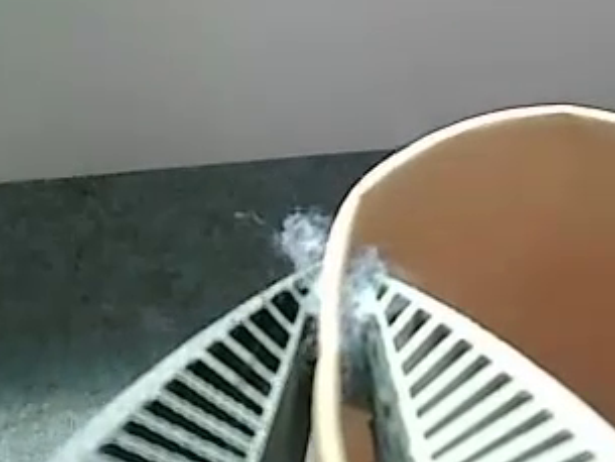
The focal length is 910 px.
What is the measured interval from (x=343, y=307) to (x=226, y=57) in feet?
0.839

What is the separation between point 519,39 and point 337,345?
11.31 inches

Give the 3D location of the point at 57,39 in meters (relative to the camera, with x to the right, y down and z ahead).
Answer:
(-0.092, -0.071, 0.344)

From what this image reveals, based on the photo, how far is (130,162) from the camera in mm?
412

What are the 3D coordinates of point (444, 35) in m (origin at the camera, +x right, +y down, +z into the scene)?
(0.057, -0.081, 0.370)

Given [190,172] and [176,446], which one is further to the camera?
[190,172]

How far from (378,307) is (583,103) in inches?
13.11

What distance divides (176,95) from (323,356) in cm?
27.6

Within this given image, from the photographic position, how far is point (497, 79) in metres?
0.401

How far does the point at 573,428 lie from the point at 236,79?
30.1cm

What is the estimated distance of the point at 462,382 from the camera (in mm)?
104

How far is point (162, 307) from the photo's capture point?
14.26 inches

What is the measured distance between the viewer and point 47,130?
0.393 metres

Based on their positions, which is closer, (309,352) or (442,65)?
(309,352)

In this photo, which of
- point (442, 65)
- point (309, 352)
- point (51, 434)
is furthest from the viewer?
point (442, 65)

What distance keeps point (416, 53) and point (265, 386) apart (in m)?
0.288

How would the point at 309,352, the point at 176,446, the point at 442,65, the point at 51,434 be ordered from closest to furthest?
the point at 176,446, the point at 309,352, the point at 51,434, the point at 442,65

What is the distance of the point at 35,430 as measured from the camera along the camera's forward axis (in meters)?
0.339

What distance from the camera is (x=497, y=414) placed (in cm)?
9.8

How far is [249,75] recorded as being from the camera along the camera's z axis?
377 mm

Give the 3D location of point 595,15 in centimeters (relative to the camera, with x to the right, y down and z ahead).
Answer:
(12.2, -9.1, 37.0)

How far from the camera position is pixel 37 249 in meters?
0.376

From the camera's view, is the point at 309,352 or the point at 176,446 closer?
the point at 176,446
